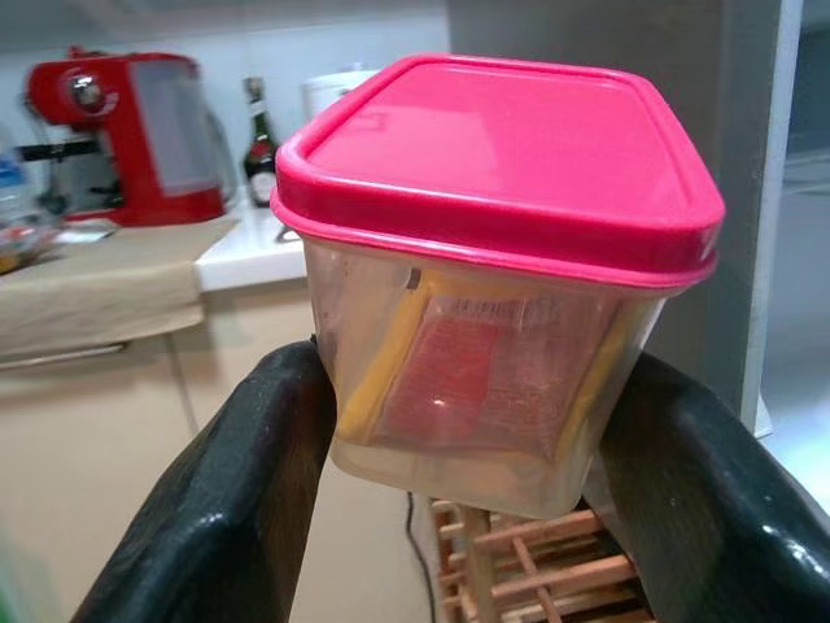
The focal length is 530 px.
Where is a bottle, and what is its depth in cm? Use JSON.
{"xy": [257, 165], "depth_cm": 97.7}
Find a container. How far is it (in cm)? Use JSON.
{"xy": [502, 217], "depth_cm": 6.3}
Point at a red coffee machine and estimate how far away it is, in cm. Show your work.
Pixel: (139, 103)
Edge pixels: (112, 56), (135, 224)
Size in pixels = √((135 - 112)² + (224 - 56)²) = 170 px
Physical size ≈ 26.4 cm
Depth = focal length · physical size / size in pixels = 530 · 26.4 / 170 = 82.3 cm
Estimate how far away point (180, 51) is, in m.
0.98
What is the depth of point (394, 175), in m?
0.07
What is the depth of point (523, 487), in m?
0.10
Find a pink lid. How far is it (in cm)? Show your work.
Pixel: (532, 168)
Edge pixels: (296, 134), (716, 191)
Size in pixels = √((716 - 296)² + (191 - 134)²) = 424 px
Physical size ≈ 6.0 cm
Depth = focal length · physical size / size in pixels = 530 · 6.0 / 424 = 7.5 cm
